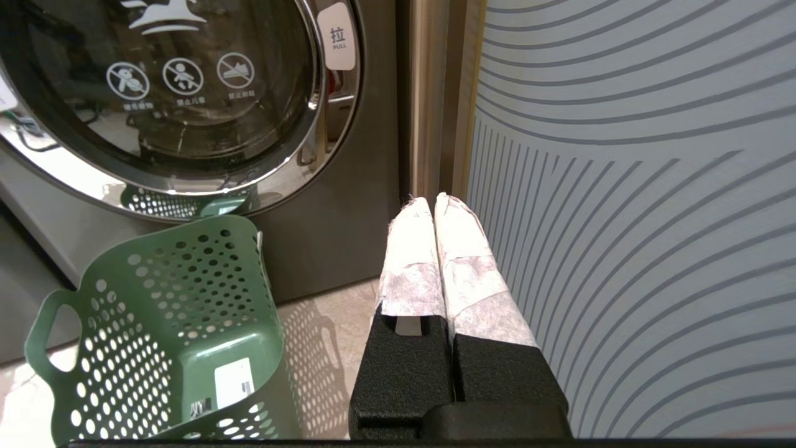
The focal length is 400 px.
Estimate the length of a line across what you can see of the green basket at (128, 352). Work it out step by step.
Actual size ~ 43.7 cm
Edge pixels: (36, 371), (279, 323)
Size in the image = sqrt((279 - 36)**2 + (371 - 323)**2) = 248 px
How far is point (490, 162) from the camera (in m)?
0.364
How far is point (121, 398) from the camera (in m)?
0.628
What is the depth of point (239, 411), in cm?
49.5
